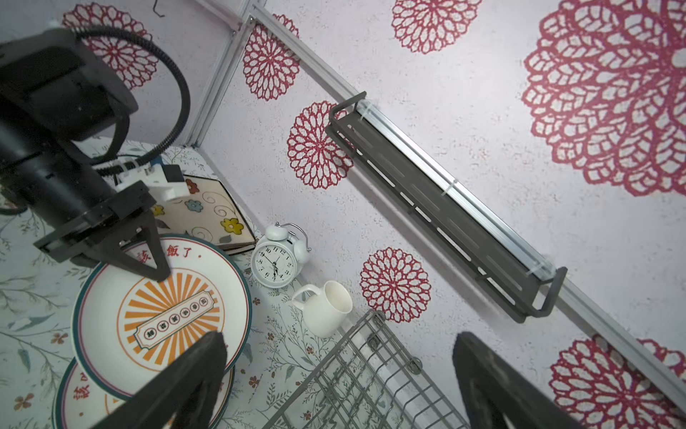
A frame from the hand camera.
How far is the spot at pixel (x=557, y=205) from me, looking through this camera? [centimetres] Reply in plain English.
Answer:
In this image, the depth of the spot at pixel (x=557, y=205) is roughly 42.7 centimetres.
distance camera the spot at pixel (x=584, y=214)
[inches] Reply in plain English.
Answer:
The camera sees the spot at pixel (x=584, y=214) at a depth of 16.3 inches.
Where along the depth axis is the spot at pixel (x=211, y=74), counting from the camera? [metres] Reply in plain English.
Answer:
The spot at pixel (x=211, y=74) has a depth from the camera of 0.715 metres.
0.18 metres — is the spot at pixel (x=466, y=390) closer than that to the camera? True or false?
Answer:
true
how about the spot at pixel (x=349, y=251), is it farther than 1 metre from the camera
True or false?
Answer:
false
